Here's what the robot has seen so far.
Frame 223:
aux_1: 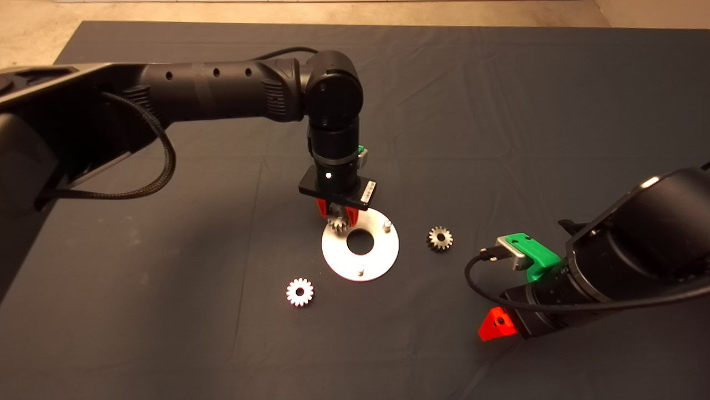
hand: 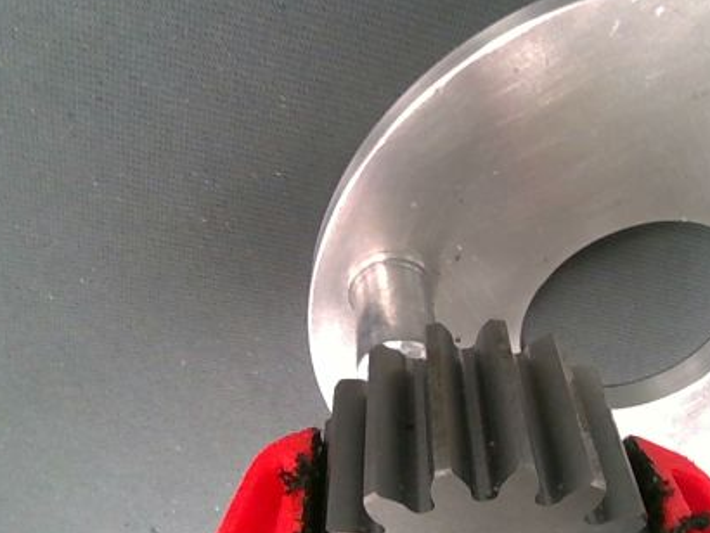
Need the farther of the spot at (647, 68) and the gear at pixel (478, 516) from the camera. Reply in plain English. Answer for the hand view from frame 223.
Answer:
Farther: the spot at (647, 68)
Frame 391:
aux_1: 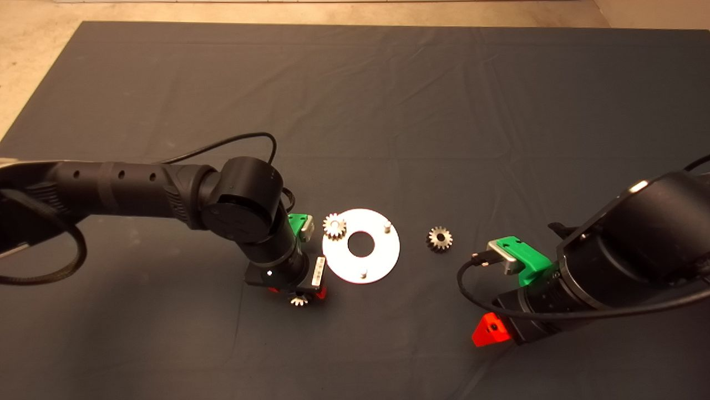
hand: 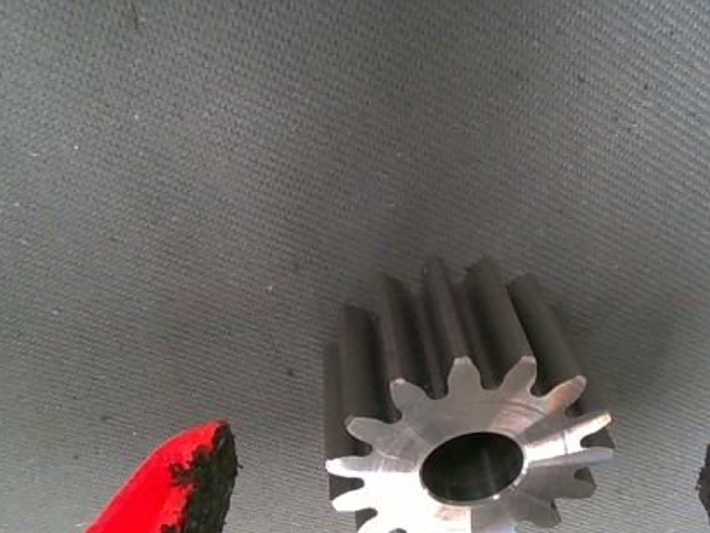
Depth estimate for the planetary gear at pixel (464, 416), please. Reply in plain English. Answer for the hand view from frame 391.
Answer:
It's 8.7 centimetres away.
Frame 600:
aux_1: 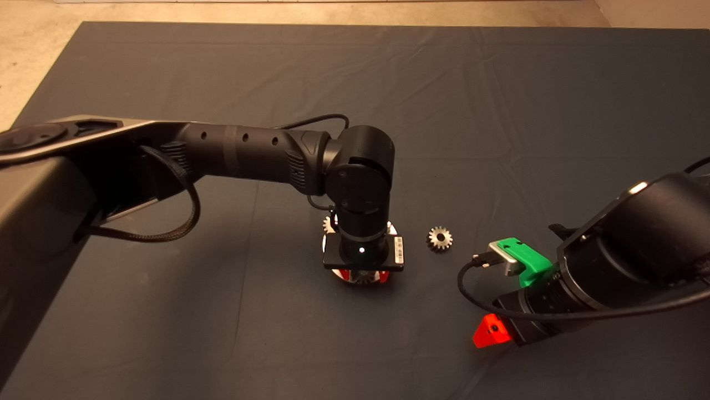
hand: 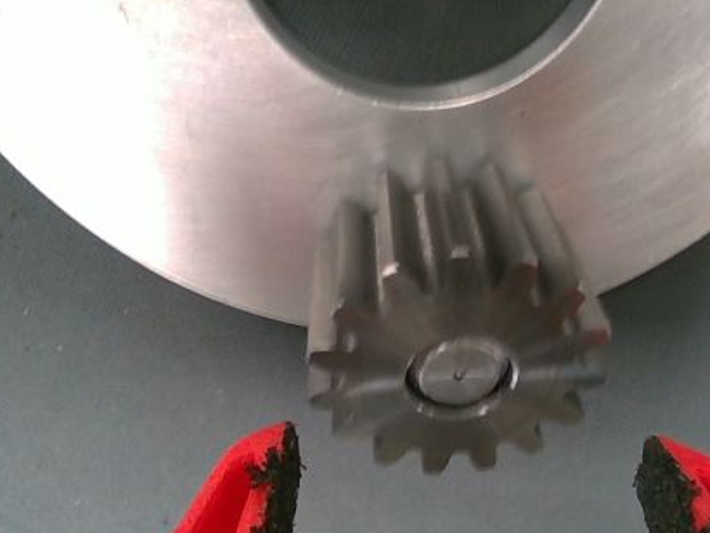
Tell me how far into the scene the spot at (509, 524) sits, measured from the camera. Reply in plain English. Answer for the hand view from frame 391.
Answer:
About 10.1 centimetres from the camera.
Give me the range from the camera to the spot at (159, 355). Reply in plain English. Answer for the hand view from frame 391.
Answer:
It's 11.1 centimetres away.
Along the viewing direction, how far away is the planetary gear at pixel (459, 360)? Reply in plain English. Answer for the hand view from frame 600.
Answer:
Roughly 8.3 centimetres.
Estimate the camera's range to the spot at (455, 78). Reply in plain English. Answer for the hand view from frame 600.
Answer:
Roughly 10.0 centimetres.
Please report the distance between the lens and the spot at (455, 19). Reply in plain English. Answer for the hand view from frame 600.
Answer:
Depth: 9.6 centimetres.
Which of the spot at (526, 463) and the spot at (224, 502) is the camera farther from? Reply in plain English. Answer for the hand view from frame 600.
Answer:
The spot at (526, 463) is further.
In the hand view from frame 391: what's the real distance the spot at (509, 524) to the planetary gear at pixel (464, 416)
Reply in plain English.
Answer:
Roughly 2.7 centimetres.
